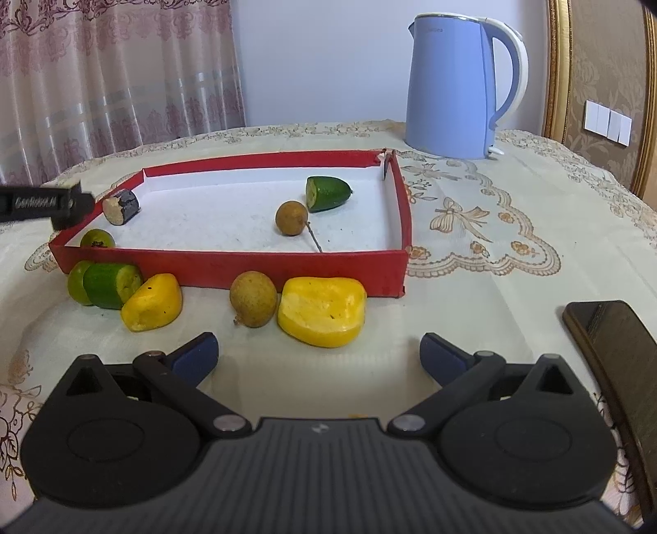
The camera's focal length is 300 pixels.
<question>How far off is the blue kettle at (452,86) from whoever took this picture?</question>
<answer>0.358 m.</answer>
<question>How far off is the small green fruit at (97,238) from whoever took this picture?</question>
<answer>0.209 m.</answer>
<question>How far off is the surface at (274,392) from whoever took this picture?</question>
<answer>0.137 m.</answer>
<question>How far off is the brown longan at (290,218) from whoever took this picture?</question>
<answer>0.235 m.</answer>
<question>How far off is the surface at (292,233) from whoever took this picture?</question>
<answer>0.241 m.</answer>
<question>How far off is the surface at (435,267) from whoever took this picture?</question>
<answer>0.206 m.</answer>
